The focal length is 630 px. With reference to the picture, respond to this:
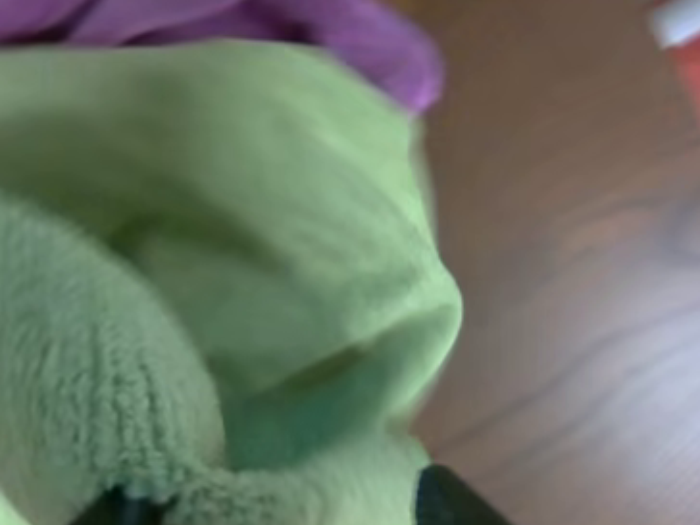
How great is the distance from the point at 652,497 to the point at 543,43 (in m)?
0.287

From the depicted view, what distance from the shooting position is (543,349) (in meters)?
0.376

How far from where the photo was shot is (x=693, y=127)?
456 millimetres

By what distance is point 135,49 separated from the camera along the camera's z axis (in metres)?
0.248

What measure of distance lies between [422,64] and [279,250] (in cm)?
12.8

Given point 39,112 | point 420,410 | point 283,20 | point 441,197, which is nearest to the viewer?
point 39,112

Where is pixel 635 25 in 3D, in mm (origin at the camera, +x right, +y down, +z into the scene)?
(191, -159, 450)

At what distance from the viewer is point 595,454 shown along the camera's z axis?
0.377 m

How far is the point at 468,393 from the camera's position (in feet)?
1.149

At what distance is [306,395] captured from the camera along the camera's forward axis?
258 mm

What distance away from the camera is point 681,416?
0.407m

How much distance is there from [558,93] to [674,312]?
0.157 metres

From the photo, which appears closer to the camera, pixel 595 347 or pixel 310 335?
pixel 310 335

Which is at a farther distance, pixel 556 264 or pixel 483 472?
pixel 556 264

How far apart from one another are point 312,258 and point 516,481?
0.614 ft

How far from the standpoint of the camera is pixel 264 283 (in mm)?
265

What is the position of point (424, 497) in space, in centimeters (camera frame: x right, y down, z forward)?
(1.0, 3.3, 8.9)

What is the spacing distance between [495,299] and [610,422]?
10.4 centimetres

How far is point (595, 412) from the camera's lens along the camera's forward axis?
38.2 centimetres

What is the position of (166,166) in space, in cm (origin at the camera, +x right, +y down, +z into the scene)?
(-7.8, -4.1, 25.8)

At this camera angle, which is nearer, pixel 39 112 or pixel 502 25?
pixel 39 112

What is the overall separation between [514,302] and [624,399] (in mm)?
93

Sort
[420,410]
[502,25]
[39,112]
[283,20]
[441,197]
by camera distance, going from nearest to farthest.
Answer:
[39,112] → [283,20] → [420,410] → [441,197] → [502,25]
